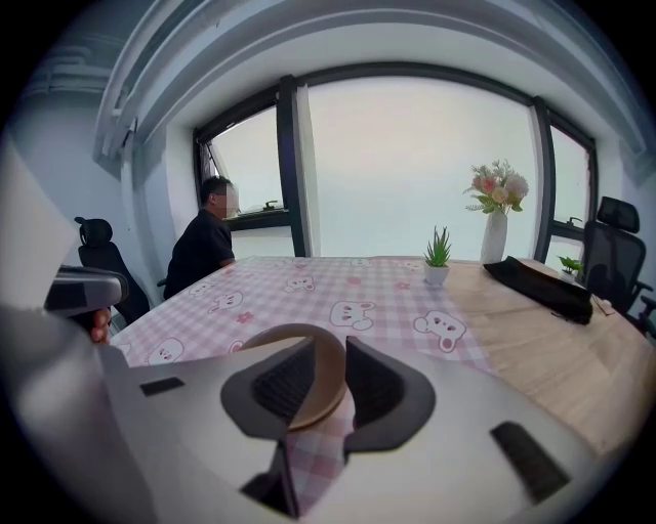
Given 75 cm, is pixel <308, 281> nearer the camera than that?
Yes.
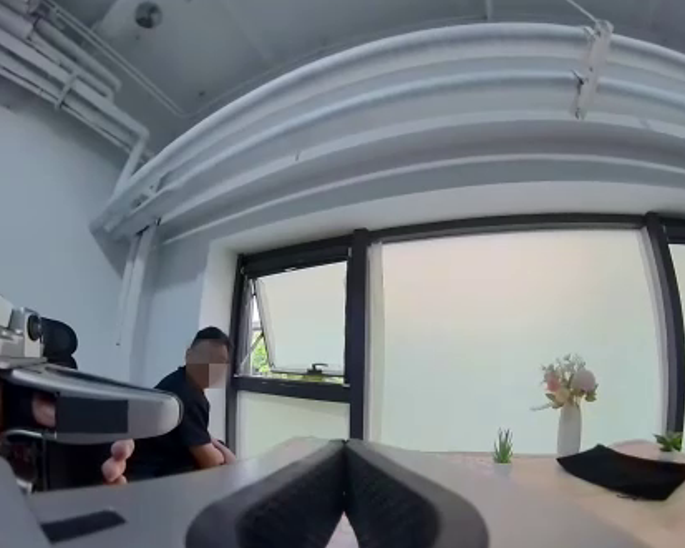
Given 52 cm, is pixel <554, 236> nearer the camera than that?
No.
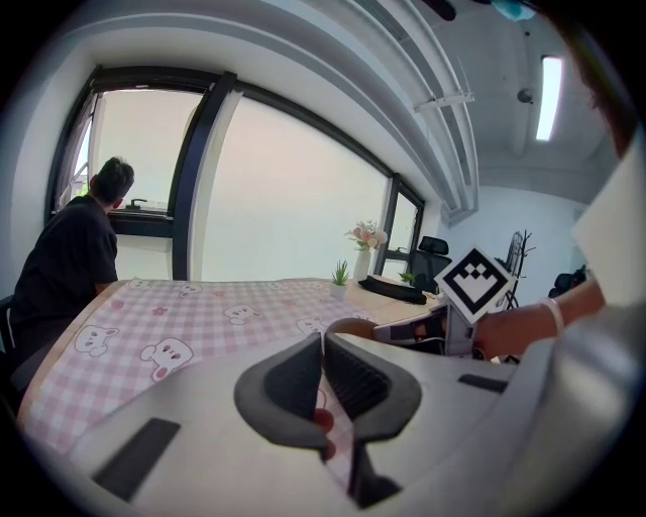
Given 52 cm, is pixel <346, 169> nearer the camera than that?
No.
